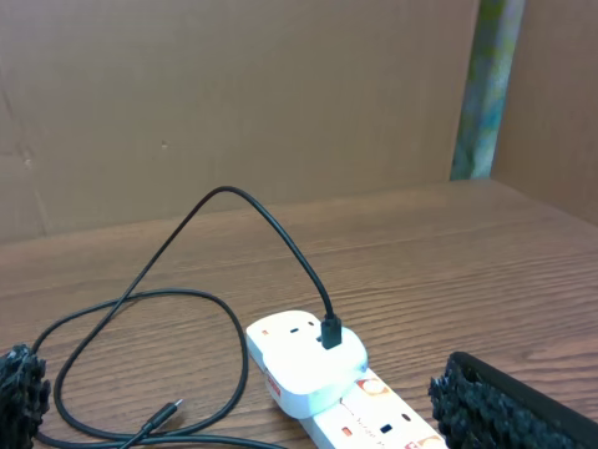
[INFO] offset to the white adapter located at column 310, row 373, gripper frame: right: 0.04 meters, down: 0.13 meters, forward: 0.13 meters
